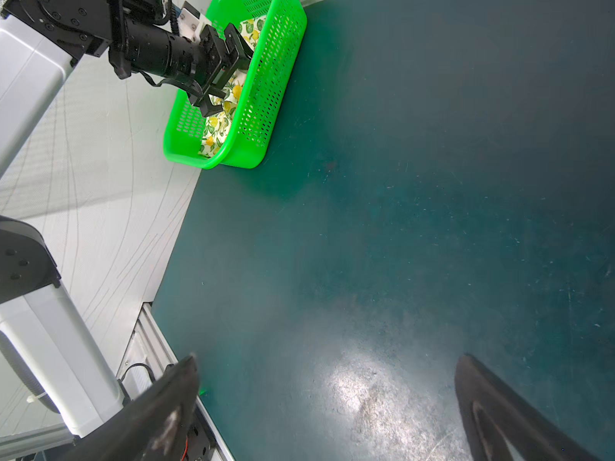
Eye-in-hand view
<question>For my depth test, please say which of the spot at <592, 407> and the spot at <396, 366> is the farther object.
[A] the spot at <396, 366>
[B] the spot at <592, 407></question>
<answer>A</answer>
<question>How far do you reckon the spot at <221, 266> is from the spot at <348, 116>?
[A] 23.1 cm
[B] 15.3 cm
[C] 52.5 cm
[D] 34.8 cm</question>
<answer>D</answer>
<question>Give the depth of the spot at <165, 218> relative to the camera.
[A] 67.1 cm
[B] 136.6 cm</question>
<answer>A</answer>
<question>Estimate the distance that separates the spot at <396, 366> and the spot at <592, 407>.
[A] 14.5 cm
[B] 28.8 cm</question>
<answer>A</answer>
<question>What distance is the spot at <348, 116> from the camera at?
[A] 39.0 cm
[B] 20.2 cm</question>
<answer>A</answer>
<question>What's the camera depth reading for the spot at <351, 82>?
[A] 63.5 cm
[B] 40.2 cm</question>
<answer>B</answer>
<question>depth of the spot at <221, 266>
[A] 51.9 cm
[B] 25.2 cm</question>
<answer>A</answer>
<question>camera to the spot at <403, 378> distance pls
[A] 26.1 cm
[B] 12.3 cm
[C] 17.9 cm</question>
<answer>A</answer>
